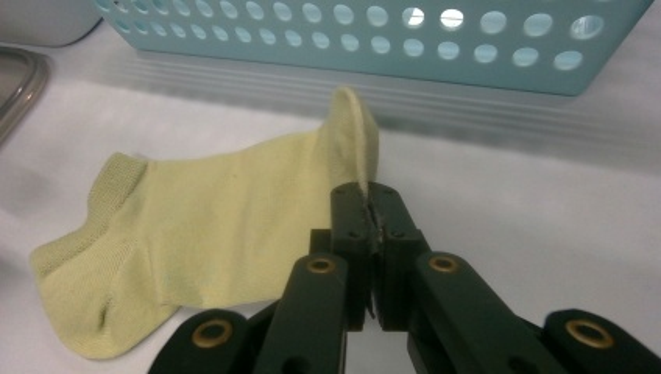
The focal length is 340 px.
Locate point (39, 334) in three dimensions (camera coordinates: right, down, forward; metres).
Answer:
(-0.131, 0.067, 0.153)

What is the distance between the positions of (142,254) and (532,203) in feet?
0.55

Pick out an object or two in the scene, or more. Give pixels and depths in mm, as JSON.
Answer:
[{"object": "pale yellow sock", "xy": [211, 240], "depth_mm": 152}]

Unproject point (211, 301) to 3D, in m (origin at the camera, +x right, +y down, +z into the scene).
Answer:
(-0.044, 0.043, 0.125)

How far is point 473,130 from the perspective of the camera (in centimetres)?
15.1

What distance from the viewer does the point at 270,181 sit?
6.14 inches

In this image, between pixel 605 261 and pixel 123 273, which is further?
pixel 123 273

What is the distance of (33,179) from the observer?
0.649 ft

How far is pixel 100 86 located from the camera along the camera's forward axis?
0.22 meters

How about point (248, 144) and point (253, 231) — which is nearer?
point (253, 231)

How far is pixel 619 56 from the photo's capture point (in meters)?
0.15

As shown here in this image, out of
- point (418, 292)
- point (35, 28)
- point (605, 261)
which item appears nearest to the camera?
point (418, 292)

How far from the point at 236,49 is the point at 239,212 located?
0.10 meters

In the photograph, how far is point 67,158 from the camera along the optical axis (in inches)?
7.88

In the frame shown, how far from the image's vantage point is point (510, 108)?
0.15 m

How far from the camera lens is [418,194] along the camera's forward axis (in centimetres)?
14.3

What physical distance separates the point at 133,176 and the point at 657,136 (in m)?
0.23

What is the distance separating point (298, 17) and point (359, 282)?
0.13 meters
